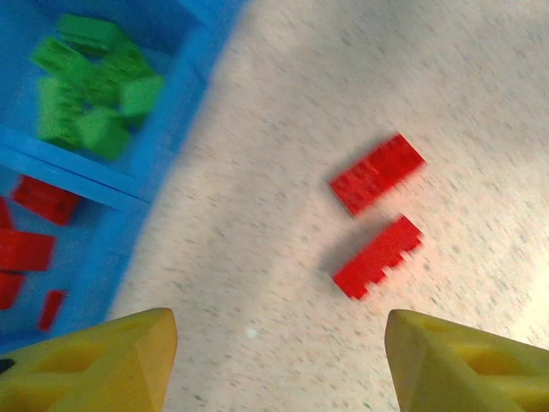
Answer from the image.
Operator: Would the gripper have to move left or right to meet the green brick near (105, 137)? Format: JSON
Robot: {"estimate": "left"}
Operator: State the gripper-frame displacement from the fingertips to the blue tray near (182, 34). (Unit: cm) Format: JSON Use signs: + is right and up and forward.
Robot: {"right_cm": -8.3, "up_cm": 7.4, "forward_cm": 24.3}
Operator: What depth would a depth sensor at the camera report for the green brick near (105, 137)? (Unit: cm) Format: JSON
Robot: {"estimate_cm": 28.7}
